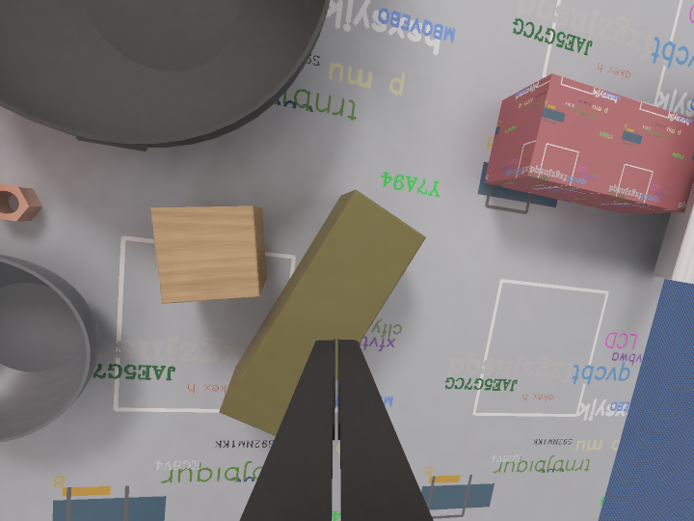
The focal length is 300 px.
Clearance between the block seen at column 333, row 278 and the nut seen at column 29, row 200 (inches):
5 inches
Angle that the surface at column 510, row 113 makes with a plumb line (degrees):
0 deg
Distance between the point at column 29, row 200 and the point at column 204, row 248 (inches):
4 inches
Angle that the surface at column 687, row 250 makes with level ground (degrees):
51 deg
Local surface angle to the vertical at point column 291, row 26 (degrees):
51 deg
